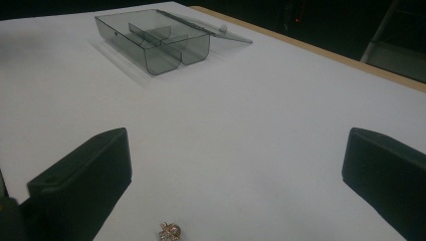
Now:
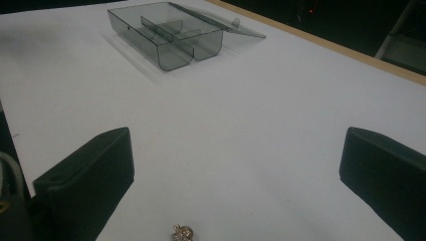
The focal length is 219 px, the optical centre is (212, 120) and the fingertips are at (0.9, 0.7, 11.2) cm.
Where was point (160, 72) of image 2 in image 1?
[148, 76]
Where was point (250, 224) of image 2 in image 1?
[241, 222]
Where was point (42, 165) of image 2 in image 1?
[28, 170]
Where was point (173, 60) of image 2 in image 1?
[161, 65]
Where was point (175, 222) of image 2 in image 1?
[162, 220]
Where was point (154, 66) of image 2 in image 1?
[142, 71]
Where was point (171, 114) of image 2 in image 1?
[159, 117]
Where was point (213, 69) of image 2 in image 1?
[201, 73]
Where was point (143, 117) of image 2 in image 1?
[131, 120]
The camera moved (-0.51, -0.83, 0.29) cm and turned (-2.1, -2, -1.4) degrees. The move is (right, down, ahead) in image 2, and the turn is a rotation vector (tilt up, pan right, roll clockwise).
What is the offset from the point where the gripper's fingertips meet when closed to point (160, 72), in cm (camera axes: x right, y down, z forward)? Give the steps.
Same point in image 1: (148, 76)
Lens distortion: small
With the camera's turn undone = (148, 76) rotated by (2.1, 2, 1.4) degrees = (157, 67)
Parallax in y = 67 - 72 = -5 px, too small to triangulate
Estimated depth ≈ 33.2 cm
Right of the camera = (x - centre x) * depth / focal length = (160 - 212) * 33.2 / 219 = -7.9 cm
Down from the camera = (y - centre y) * depth / focal length = (72 - 120) * 33.2 / 219 = -7.3 cm
Offset = (right, down, depth) - fingertips = (-7.9, -7.3, 33.2) - (0.9, 0.7, 11.2) = (-8.8, -8.0, 22.0) cm
Between the fingers? no
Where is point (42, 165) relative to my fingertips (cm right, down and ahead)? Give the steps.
Same point in image 1: (28, 170)
Lens distortion: small
With the camera's turn undone = (28, 170) rotated by (2.1, 2, 1.4) degrees = (41, 156)
Parallax in y = 156 - 165 = -9 px, too small to triangulate
Estimated depth ≈ 19.8 cm
Right of the camera = (x - centre x) * depth / focal length = (42 - 212) * 19.8 / 219 = -15.4 cm
Down from the camera = (y - centre y) * depth / focal length = (165 - 120) * 19.8 / 219 = 4.1 cm
Offset = (right, down, depth) - fingertips = (-15.4, 4.1, 19.8) - (0.9, 0.7, 11.2) = (-16.3, 3.4, 8.6) cm
Between the fingers? no
